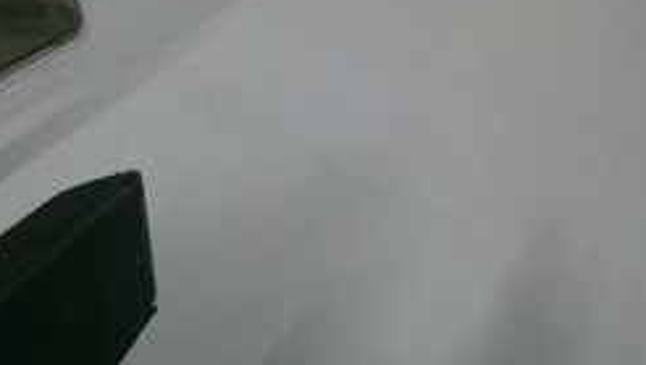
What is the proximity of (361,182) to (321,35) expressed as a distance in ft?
0.211

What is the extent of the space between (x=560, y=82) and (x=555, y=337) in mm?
95

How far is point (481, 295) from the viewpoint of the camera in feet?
0.459

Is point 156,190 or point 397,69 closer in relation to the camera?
point 156,190

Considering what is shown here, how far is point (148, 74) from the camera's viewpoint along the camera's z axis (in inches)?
7.16

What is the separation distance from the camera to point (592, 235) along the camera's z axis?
15.2cm

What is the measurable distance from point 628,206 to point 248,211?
0.355ft

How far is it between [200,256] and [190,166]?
29 mm

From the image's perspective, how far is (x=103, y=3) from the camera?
202 millimetres

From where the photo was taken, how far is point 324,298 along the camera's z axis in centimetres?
13.8

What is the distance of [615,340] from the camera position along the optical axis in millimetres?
133

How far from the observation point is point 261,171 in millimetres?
160

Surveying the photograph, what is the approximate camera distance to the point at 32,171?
15.8cm

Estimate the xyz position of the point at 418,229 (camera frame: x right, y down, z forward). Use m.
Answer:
(0.026, 0.012, 0.151)

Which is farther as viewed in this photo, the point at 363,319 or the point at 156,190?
the point at 156,190

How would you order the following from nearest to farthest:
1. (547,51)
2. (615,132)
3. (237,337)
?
(237,337) → (615,132) → (547,51)

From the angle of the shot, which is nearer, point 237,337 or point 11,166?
point 237,337

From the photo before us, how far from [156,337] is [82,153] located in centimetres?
5.9

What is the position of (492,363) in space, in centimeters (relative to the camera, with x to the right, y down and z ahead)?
(3.9, 4.2, 13.0)

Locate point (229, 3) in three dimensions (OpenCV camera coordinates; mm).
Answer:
(-33, -64, 205)

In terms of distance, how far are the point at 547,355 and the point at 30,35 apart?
17.0 cm

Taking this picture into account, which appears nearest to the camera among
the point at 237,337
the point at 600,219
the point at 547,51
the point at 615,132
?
the point at 237,337

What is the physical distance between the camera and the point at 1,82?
0.177 metres
